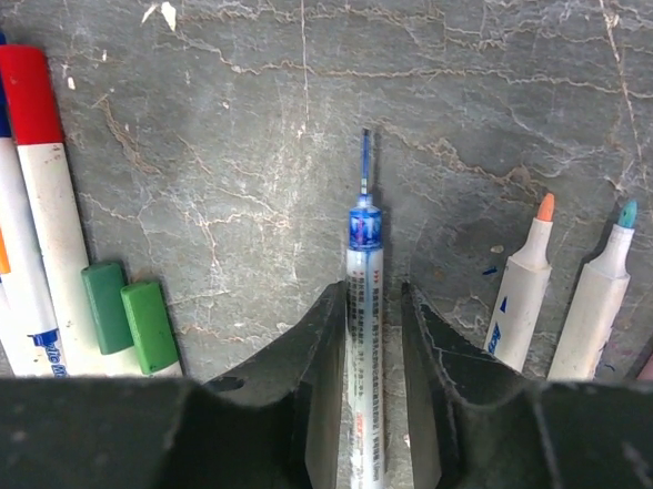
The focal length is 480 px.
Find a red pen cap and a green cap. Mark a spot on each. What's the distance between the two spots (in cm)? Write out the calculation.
Red pen cap: pixel (23, 64), depth ~ 14.9 cm
Green cap: pixel (141, 295), depth ~ 16.2 cm
Offset across the image ~ 8.0 cm
Depth offset = 16.2 - 14.9 = 1.3 cm
Total distance = sqrt(offset across the image**2 + depth offset**2) = sqrt(8.0**2 + 1.3**2) = 8.1 cm
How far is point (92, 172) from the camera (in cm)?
16.2
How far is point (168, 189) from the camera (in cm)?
15.9
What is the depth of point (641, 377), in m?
0.142
